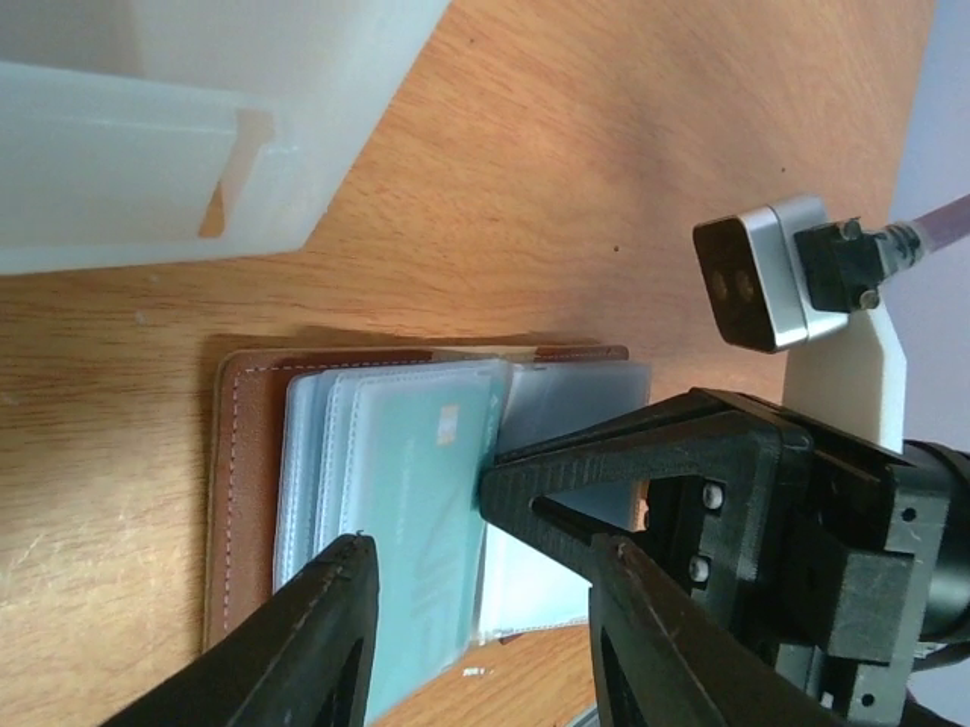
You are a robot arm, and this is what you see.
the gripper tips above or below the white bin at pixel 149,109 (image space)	Below.
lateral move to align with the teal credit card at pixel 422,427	Left 1.6 cm.
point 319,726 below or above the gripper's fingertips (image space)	Below.
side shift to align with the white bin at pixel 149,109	Left 3.6 cm.
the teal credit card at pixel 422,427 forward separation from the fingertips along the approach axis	5.7 cm.
